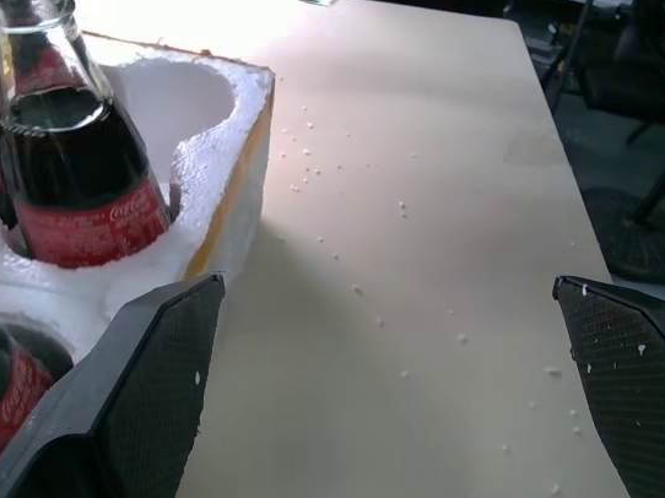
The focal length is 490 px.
Is the cola bottle at (76, 191) less than 36 centimetres out from the lens?
Answer:
yes
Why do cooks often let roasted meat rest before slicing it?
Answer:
Resting helps the meat keep more of its juices when it is cut.
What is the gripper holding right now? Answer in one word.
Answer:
Nothing
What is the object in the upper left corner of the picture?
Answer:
It is a glass bottle of dark cola with a red label.
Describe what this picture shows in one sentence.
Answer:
Two dark gripper fingers are open over a pale tabletop scattered with small white crumbs, with red-labelled cola bottles in a white foam holder on the left.
